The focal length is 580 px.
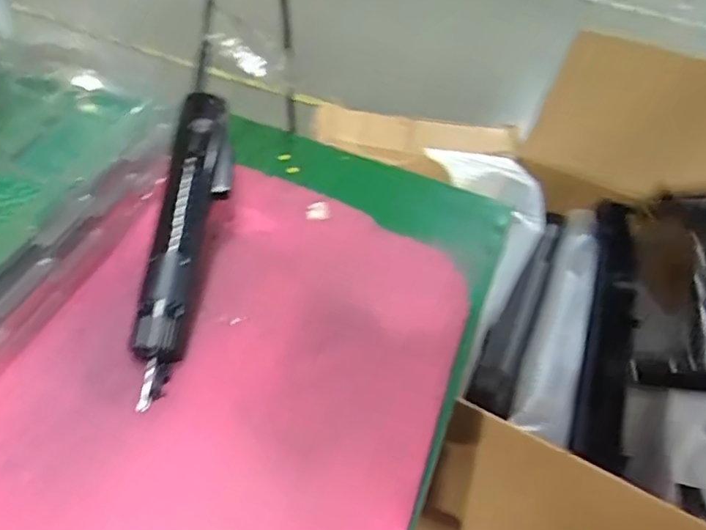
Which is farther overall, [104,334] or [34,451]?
[104,334]

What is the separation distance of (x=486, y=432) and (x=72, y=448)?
0.483 m

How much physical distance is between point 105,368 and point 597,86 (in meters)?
0.890

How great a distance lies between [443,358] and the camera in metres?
0.393

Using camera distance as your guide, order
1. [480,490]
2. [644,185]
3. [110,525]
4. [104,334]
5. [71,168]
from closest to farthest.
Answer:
[110,525] → [104,334] → [71,168] → [480,490] → [644,185]

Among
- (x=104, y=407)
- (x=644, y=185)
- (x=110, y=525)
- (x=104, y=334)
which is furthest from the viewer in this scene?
(x=644, y=185)

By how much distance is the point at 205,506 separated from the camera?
0.954 ft

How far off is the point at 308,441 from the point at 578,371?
1.982 feet

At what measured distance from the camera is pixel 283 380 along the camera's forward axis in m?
0.358

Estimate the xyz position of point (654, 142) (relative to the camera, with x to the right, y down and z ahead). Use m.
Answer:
(0.511, -0.208, 1.047)

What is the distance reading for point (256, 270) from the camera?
41.9 cm

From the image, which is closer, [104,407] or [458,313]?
[104,407]

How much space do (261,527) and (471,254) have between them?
0.909 ft

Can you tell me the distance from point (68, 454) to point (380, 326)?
21.0 cm

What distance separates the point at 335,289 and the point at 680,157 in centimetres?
90.1

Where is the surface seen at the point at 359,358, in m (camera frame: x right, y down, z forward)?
(0.004, 0.062, 0.383)

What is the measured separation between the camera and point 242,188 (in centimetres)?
47.2

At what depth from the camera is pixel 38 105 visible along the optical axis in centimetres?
45.0

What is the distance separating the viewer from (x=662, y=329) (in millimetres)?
994

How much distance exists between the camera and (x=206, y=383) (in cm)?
34.4

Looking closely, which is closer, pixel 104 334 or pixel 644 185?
pixel 104 334

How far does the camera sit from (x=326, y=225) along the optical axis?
458 millimetres

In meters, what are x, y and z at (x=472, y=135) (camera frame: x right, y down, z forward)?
(0.306, -0.335, 1.547)
